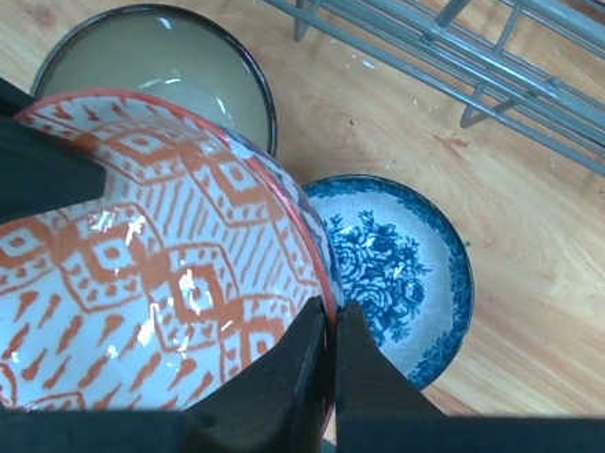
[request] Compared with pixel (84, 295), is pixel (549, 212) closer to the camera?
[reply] No.
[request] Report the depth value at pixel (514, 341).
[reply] Approximately 38.1 cm.
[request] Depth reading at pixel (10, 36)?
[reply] Approximately 36.9 cm.
